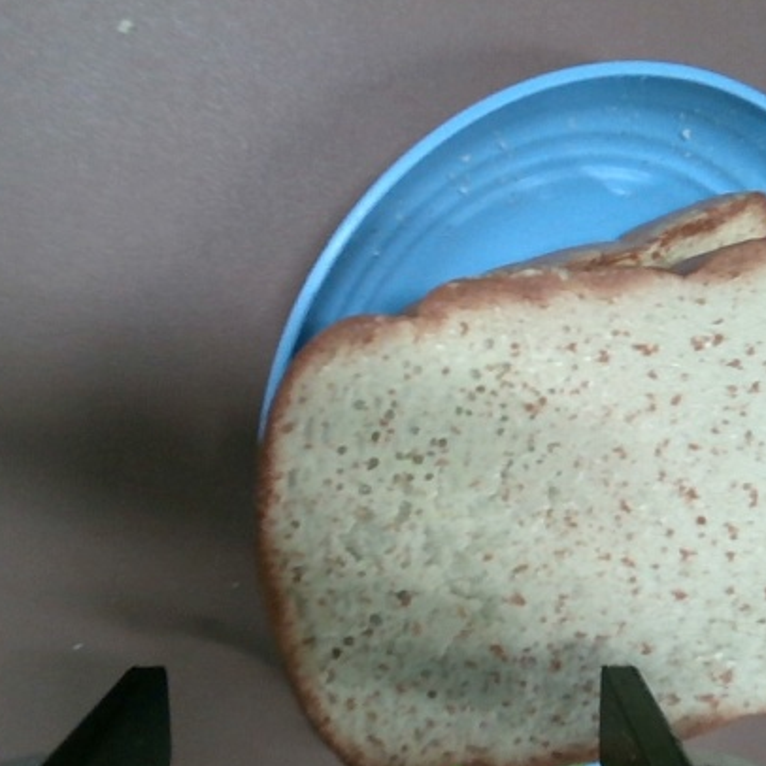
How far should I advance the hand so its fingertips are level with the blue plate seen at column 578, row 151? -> approx. 39mm
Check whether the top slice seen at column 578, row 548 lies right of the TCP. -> yes
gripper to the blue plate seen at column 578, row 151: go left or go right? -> right
